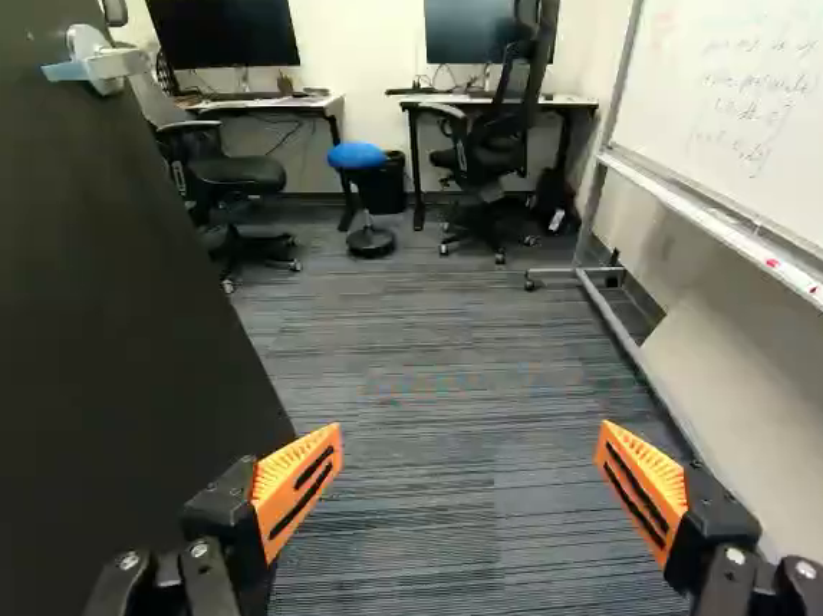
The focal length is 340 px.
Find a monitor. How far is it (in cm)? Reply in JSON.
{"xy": [207, 30], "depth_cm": 201.5}
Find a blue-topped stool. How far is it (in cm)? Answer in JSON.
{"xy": [369, 167], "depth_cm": 186.7}
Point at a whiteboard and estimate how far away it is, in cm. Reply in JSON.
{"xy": [769, 98], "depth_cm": 75.0}
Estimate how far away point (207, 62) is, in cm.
213.2
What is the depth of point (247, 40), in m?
2.08
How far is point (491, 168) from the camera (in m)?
1.93
